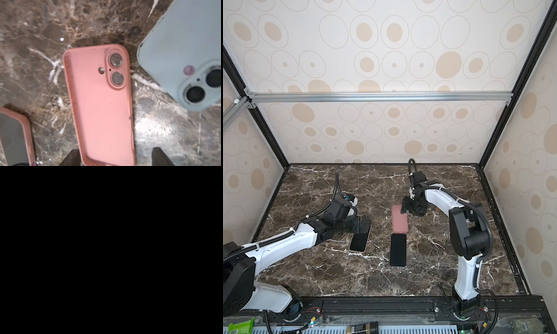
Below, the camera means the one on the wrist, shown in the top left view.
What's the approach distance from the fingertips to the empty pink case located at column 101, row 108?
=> 2.3 in.
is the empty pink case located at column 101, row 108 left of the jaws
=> Yes.
